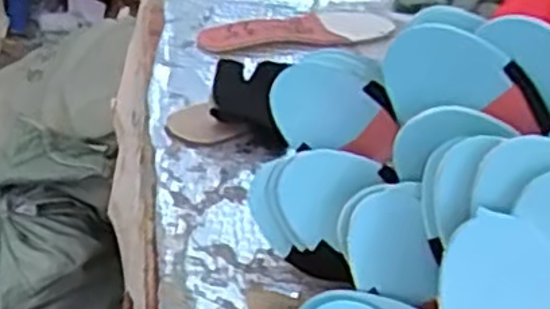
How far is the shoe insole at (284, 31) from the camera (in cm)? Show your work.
Endpoints: (196, 39), (396, 25)
Physical size ~ 21.1 cm
Apparent size = sqrt((396 - 196)**2 + (39 - 25)**2) = 200 px
Focal length ~ 820 px
Depth = focal length * physical size / apparent size = 820 * 21.1 / 200 = 86.5 cm
